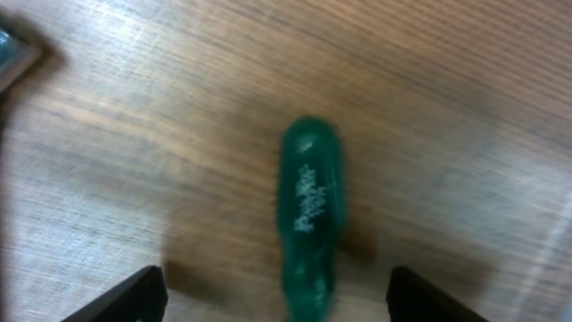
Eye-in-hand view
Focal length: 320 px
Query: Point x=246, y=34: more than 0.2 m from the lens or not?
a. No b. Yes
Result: a
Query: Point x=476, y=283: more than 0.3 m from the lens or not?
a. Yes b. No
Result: b
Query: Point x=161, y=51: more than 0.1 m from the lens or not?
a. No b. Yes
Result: a
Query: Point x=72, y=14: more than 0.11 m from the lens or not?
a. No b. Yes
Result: a
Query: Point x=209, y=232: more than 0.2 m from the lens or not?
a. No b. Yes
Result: a
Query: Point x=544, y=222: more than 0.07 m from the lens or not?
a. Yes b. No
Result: a
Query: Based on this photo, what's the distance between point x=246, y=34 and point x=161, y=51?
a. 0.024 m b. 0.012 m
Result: a
